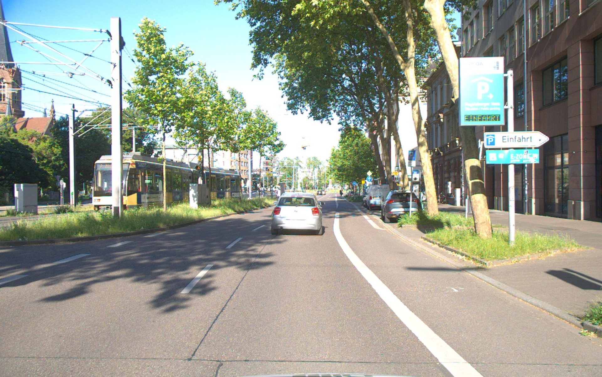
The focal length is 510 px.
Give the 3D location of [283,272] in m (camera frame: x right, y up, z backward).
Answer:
(-0.40, -1.52, -9.28)

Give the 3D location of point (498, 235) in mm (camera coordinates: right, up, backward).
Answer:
(4750, -1168, -12482)

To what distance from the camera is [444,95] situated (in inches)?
2032

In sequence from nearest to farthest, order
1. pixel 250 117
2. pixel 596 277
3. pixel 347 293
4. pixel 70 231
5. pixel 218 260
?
pixel 347 293, pixel 596 277, pixel 218 260, pixel 70 231, pixel 250 117

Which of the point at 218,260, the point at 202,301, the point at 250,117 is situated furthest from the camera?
the point at 250,117

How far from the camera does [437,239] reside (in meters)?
14.6

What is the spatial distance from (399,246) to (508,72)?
21179mm

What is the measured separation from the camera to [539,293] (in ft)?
24.7

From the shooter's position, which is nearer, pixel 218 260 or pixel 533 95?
pixel 218 260

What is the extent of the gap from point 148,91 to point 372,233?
36.5ft

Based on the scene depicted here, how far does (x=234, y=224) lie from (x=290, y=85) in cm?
1698

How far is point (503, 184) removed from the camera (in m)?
32.8

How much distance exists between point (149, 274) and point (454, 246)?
764cm

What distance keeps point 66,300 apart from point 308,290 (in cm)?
340

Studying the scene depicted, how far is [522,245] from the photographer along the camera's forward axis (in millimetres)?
11297

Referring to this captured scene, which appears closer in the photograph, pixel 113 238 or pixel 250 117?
pixel 113 238

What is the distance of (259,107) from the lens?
50.3 metres

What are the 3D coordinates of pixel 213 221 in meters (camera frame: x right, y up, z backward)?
(-4.44, -1.63, -24.38)

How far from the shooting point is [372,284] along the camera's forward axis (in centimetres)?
832

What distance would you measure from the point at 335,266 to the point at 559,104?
19.5 metres

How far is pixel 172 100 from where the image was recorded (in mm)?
21464

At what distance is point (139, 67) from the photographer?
24240 millimetres

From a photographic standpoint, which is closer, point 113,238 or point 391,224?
point 113,238
